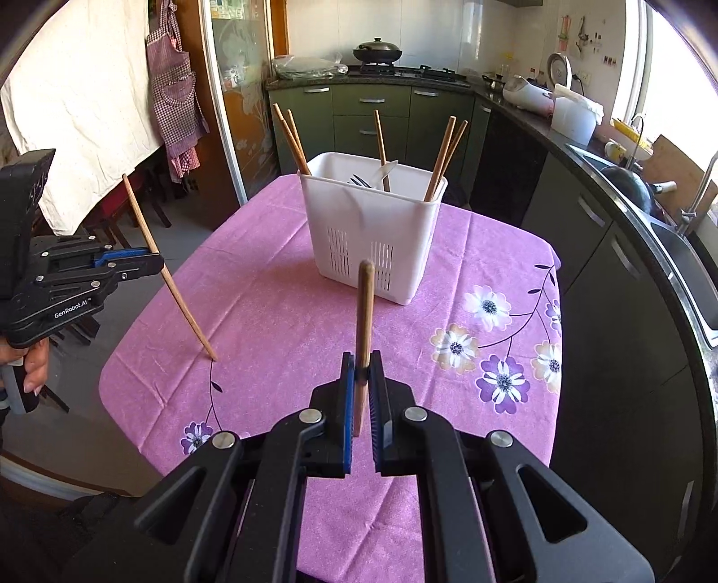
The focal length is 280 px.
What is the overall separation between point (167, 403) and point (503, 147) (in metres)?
1.49

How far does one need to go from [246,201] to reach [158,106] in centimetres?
74.0

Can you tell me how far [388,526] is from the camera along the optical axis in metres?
0.19

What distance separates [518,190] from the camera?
97.8 centimetres

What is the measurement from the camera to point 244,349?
12.36 inches

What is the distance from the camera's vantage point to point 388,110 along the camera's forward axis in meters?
1.42

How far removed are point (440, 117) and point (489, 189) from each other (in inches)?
23.13

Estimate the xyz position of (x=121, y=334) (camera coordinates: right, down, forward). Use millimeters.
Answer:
(-1327, 220, 1133)

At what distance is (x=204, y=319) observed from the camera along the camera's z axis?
0.34 meters

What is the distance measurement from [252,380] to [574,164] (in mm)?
959

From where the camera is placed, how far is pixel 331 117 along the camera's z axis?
1.48 metres

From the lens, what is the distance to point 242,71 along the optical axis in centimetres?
102.3

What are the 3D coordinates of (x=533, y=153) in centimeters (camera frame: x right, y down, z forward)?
(68.3, -55.1, 80.3)

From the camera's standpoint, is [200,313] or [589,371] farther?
[589,371]

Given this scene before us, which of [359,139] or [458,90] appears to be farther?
[359,139]

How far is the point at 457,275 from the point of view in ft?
1.25
